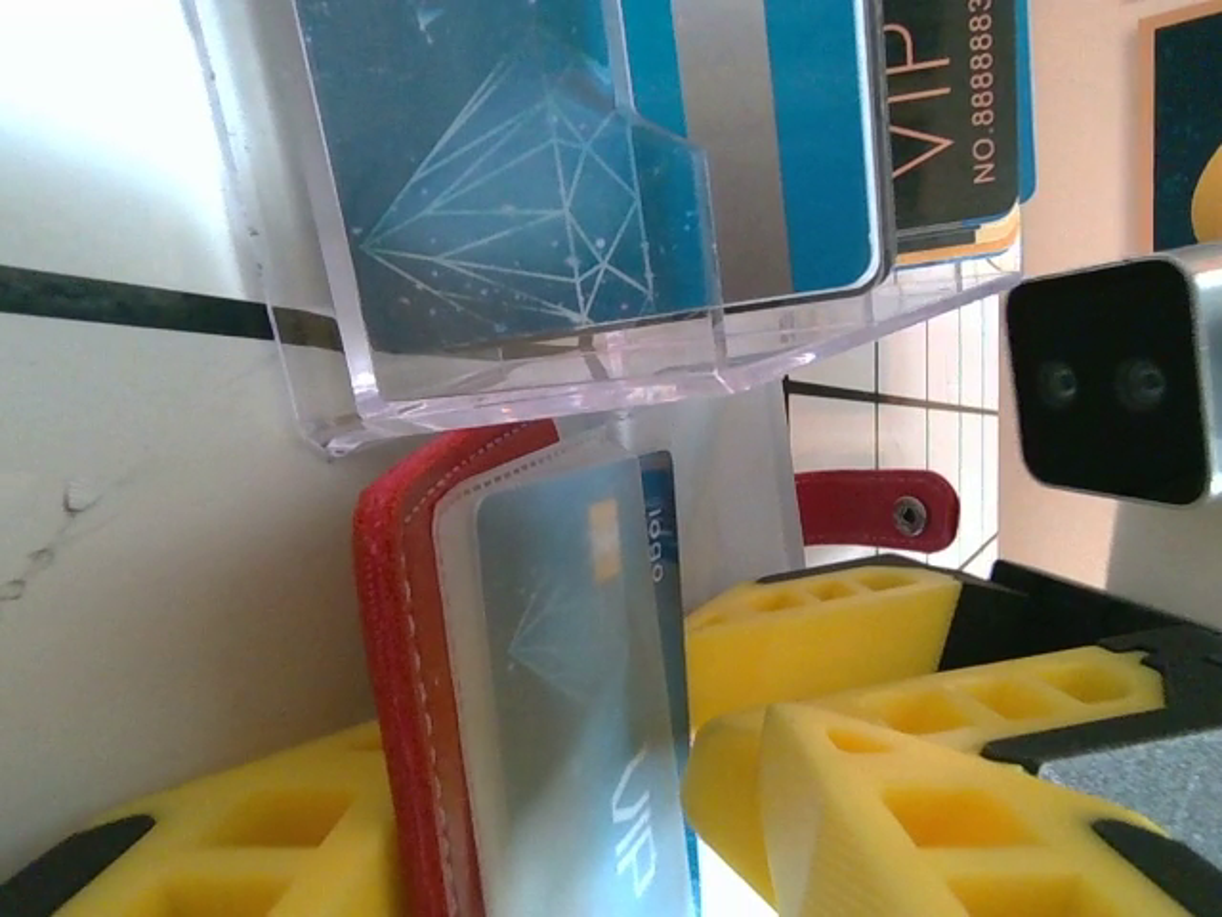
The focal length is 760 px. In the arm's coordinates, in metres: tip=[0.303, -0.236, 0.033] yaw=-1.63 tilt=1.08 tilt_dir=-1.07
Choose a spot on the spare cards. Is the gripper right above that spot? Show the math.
Spare cards: pixel (518, 155)
Spot straight below the gripper: (589, 732)
Error right in the image ≈ -0.021 m
Error up in the image ≈ 0.065 m
Image right, in the arm's axes = (cos(yaw), sin(yaw)) = (cos(-1.63), sin(-1.63)) = (-0.059, -0.998)
Image up, in the arm's axes = (-sin(yaw), cos(yaw)) = (0.998, -0.059)
Move = error right × image right + error up × image up = -0.021 × (-0.059, -0.998) + 0.065 × (0.998, -0.059) = (0.066, 0.017) m
Goal = tip + move = (0.303, -0.236) + (0.066, 0.017) = (0.369, -0.219) m
Length of the move = √(0.066² + 0.017²) = 0.068 m
Lined up (within 0.02 m)? 0.068 ≥ 0.02, so no
